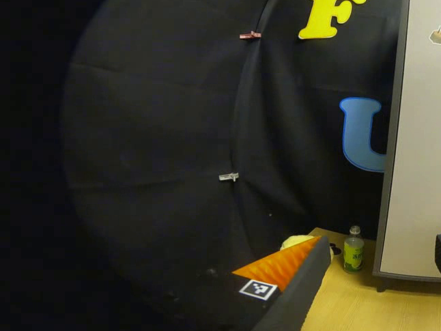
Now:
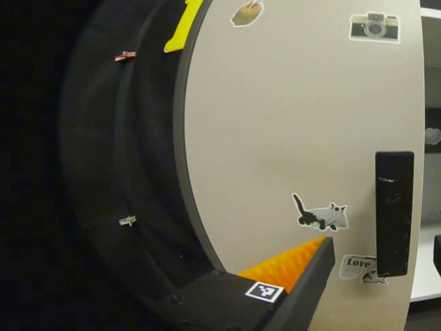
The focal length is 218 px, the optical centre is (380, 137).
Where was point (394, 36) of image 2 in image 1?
out of view
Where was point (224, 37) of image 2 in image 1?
[427, 50]
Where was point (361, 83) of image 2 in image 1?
out of view
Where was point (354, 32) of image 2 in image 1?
out of view
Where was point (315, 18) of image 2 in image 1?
out of view
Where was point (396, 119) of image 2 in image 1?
out of view
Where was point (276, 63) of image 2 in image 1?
out of view
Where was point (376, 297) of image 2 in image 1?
out of view
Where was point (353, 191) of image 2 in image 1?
out of view
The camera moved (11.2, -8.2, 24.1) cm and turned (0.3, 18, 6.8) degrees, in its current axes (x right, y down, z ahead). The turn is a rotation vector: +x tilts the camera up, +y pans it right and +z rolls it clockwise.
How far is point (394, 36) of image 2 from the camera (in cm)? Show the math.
Match in image 1: out of view, so can't triangulate
Depth ≈ 19.8 cm
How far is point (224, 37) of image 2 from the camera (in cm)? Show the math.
Match in image 1: (427, 50)
Lens distortion: too large to triangulate
Depth ≈ 16.9 cm
